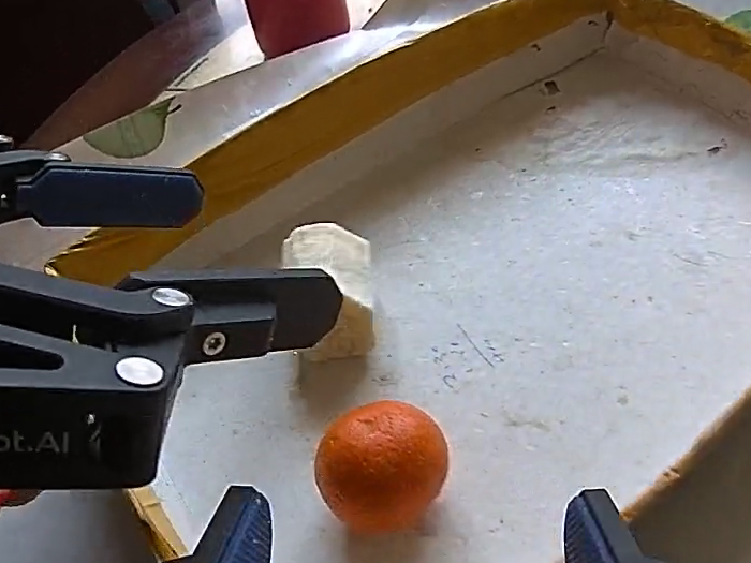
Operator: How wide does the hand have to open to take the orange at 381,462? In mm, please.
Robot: 34 millimetres
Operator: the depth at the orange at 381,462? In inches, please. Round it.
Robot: 6 inches
